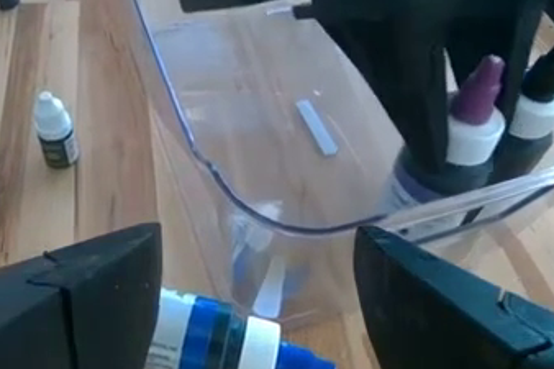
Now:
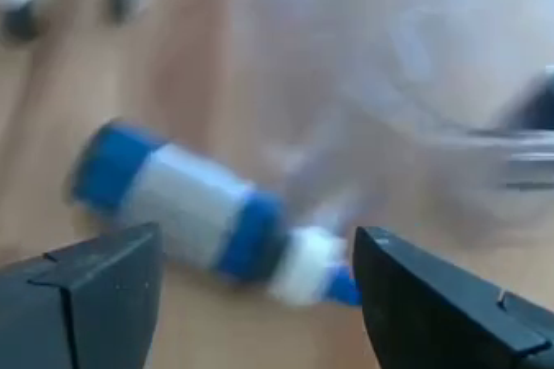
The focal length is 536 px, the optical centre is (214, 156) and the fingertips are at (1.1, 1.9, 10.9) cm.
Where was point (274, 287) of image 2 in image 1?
out of view
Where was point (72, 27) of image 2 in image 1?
[21, 185]
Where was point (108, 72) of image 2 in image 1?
[61, 215]
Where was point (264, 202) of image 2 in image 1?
[209, 307]
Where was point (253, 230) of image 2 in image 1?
[208, 333]
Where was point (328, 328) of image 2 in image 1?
out of view
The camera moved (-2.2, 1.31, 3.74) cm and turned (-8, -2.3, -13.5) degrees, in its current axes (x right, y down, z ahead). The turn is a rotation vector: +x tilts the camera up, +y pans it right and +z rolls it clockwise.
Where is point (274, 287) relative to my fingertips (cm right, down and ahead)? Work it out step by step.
Same point in image 1: out of view, so can't triangulate
Depth by eye ≈ 19.3 cm
Right of the camera = (x - centre x) × depth / focal length = (274 - 214) × 19.3 / 536 = 2.2 cm
Down from the camera = (y - centre y) × depth / focal length = (287 - 156) × 19.3 / 536 = 4.7 cm
Offset = (right, down, depth) - fingertips = (2.2, 4.7, 19.3) - (1.1, 1.9, 10.9) = (1.1, 2.8, 8.4) cm
Would the fingertips close on that exact spot? no
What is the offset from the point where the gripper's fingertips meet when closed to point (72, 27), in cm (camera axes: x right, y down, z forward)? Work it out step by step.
Same point in image 1: (21, 185)
Lens distortion: small
Corrected for the turn = (21, 185) rotated by (8, 2.3, 13.5) degrees = (51, 68)
Disparity in y = 68 - 27 = 41 px
Pixels from centre = 68 - 156 = -88 px
Depth = (focal length × move down - pixels from centre × move ahead) / disparity = (536 × 1.31 - (-88) × 3.74) / 41 = (702.16 - (-329.12)) / 41 = 1031.28 / 41 = 25.2 cm
Right of the camera = (x - centre x) × depth / focal length = (72 - 214) × 25.2 / 536 = -6.7 cm
Down from the camera = (y - centre y) × depth / focal length = (27 - 156) × 25.2 / 536 = -6.1 cm
Offset = (right, down, depth) - fingertips = (-6.7, -6.1, 25.2) - (1.1, 1.9, 10.9) = (-7.8, -8.0, 14.3) cm
Would the fingertips close on that exact spot? no
